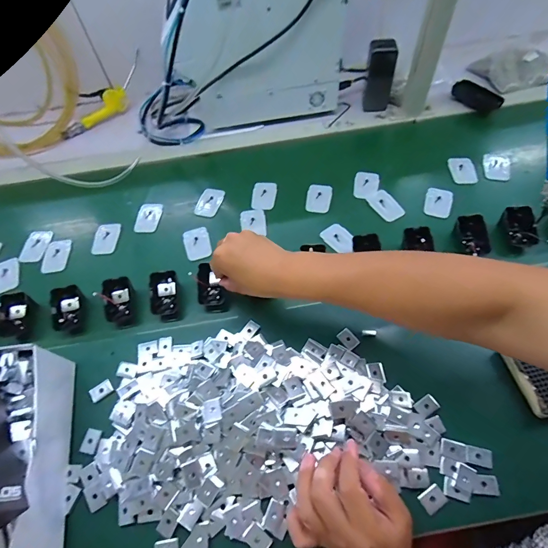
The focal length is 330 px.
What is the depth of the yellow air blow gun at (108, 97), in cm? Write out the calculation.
Endpoints: (138, 49), (64, 139)
Physical size ≈ 28.1 cm
Size in the image = sqrt((138 - 64)^2 + (139 - 49)^2) = 117 px
Distance = focal length * physical size / size in the image = 330 * 28.1 / 117 = 79.3 cm
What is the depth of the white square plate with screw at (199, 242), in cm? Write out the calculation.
Endpoints: (193, 229), (201, 259)
Physical size ≈ 5.7 cm
Size in the image = sqrt((201 - 193)^2 + (259 - 229)^2) = 31 px
Distance = focal length * physical size / size in the image = 330 * 5.7 / 31 = 60.7 cm
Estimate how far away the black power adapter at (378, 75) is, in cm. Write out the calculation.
Endpoints: (385, 38), (375, 111)
Physical size ≈ 16.1 cm
Size in the image = sqrt((385 - 375)^2 + (111 - 38)^2) = 74 px
Distance = focal length * physical size / size in the image = 330 * 16.1 / 74 = 71.8 cm
